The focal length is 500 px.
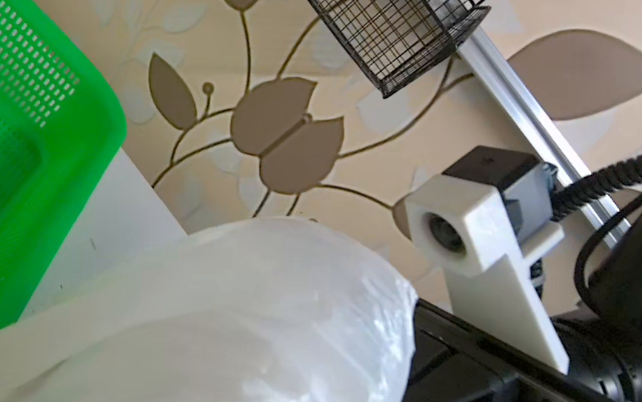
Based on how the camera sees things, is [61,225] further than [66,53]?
No

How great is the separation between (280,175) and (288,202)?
0.04 metres

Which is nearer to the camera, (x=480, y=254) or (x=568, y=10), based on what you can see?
(x=480, y=254)

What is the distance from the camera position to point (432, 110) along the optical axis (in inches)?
25.56

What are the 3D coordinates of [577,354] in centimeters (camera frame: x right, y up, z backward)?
(11.0, -6.4, -26.9)

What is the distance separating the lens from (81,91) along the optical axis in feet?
1.53

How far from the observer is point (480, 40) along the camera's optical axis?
0.60m

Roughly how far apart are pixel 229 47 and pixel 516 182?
0.49m

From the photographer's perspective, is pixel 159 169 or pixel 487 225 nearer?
pixel 487 225

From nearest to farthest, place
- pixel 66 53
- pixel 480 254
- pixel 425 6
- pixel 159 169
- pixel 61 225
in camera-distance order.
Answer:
pixel 480 254 → pixel 61 225 → pixel 66 53 → pixel 425 6 → pixel 159 169

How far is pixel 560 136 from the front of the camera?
2.079ft

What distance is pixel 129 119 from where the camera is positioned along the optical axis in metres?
0.68

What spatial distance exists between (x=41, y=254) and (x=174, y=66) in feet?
1.33

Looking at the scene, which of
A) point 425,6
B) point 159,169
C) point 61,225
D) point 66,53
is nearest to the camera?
point 61,225

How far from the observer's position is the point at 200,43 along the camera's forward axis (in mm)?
639

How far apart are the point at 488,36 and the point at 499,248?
0.43 metres

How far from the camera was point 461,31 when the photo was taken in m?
0.52

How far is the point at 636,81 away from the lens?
62.8 centimetres

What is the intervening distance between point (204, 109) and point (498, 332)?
0.51m

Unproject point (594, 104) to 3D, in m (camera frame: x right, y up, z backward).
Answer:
(0.285, 0.102, -0.637)

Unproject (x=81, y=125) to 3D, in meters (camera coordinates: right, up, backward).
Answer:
(-0.246, 0.072, -0.468)

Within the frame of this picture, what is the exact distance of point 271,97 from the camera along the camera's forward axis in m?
0.66

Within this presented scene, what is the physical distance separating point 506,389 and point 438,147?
1.484 feet
